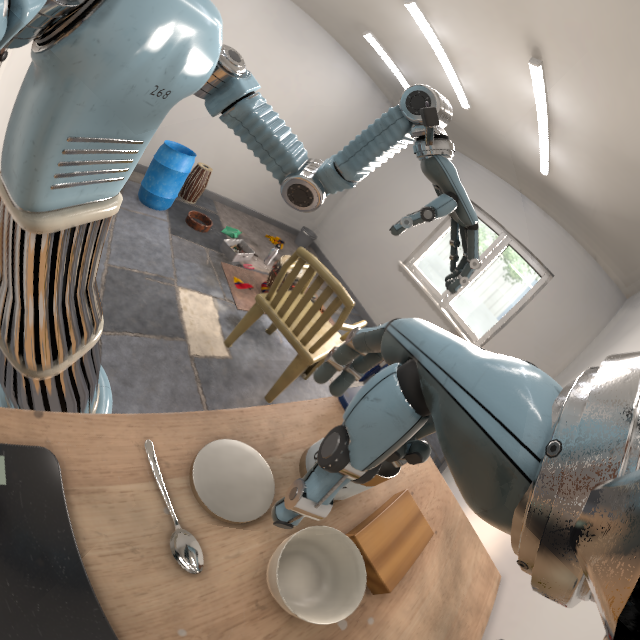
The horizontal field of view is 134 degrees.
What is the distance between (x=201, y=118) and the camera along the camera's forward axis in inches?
88.28

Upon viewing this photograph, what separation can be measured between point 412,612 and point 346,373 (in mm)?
385

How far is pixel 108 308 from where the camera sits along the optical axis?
1.166 m

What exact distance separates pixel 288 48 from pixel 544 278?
3.765 metres

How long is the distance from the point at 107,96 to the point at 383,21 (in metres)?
2.573

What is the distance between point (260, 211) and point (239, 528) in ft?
12.917

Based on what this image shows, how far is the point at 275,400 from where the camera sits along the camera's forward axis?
158.9 cm

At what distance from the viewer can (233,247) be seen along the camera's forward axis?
259.4cm

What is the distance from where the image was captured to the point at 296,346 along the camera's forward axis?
4.544 feet

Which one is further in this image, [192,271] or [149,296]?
[192,271]

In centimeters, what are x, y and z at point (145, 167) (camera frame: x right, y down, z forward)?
(-199.0, -173.9, 232.9)

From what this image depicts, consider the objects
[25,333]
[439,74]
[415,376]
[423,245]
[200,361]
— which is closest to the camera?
[415,376]

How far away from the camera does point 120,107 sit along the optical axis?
0.677 feet

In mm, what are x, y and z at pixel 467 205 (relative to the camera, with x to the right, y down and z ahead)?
(216, -168, 336)

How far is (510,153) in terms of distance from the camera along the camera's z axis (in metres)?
1.855

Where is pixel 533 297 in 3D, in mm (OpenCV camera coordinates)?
(2283, -241, 2293)

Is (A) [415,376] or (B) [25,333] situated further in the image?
(B) [25,333]

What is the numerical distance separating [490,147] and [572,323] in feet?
6.587

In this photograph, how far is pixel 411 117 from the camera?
0.307 m

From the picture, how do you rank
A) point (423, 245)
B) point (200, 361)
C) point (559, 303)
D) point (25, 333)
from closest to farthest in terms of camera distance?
point (25, 333), point (200, 361), point (559, 303), point (423, 245)

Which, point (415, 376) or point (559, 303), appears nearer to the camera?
point (415, 376)

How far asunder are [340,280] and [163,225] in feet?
8.299

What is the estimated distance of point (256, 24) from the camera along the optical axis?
5.158ft
